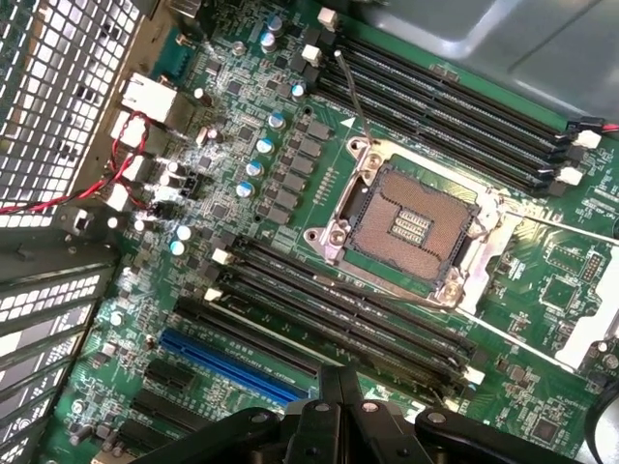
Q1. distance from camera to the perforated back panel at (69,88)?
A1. 15.6 centimetres

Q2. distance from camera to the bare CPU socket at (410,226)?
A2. 21.3 centimetres

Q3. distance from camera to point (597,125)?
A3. 19.4 centimetres

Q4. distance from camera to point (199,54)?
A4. 21.4 centimetres

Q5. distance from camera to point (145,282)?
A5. 22.2 centimetres

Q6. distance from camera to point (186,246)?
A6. 21.6 centimetres

